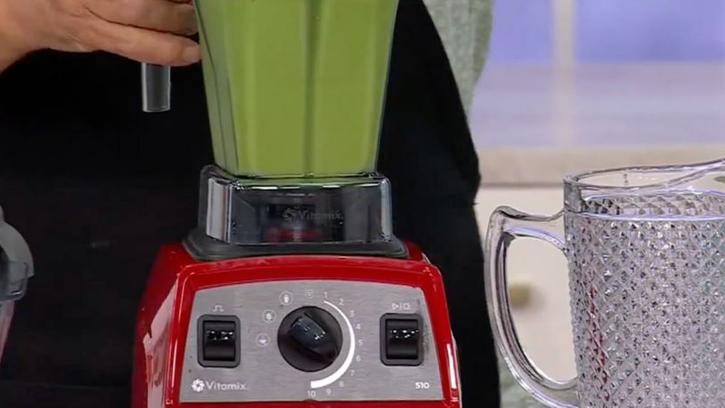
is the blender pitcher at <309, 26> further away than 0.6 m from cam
yes
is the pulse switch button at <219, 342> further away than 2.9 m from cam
no
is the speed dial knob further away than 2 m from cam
no
